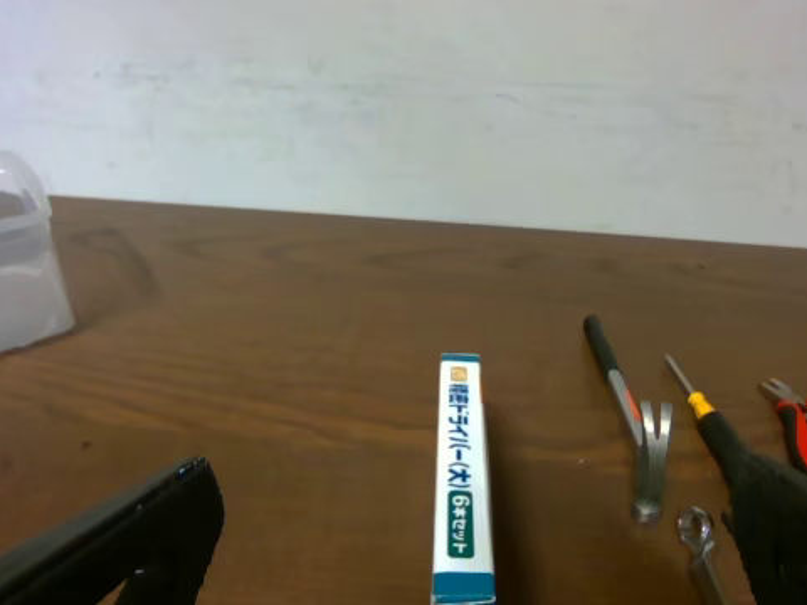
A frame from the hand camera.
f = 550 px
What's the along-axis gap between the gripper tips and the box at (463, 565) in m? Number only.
0.050
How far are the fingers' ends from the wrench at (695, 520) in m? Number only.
0.242
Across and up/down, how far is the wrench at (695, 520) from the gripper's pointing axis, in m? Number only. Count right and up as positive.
[0.121, -0.154]
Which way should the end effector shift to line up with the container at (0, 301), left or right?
left
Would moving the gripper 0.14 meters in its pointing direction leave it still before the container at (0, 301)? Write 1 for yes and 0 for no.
1
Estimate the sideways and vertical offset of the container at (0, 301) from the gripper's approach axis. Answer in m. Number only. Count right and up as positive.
[-0.318, -0.083]
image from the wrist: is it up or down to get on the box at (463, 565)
down
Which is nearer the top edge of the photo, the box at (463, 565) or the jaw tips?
the jaw tips
